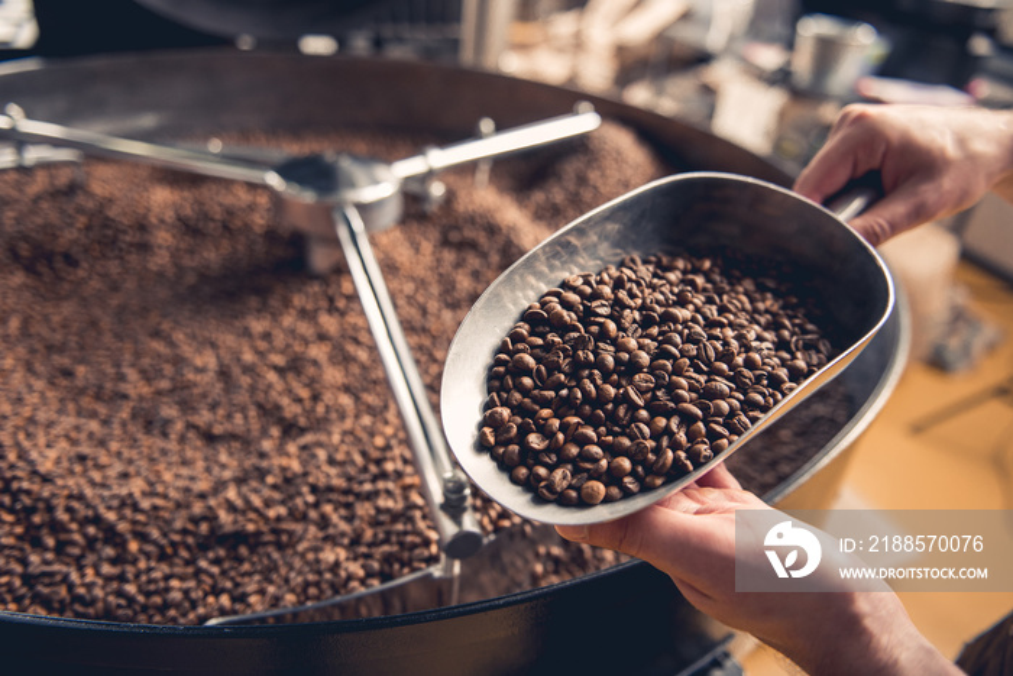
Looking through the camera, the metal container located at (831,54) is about 118.5 cm away.
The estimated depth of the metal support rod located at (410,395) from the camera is 61.1 cm.
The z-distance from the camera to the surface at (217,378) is 78.3 cm.
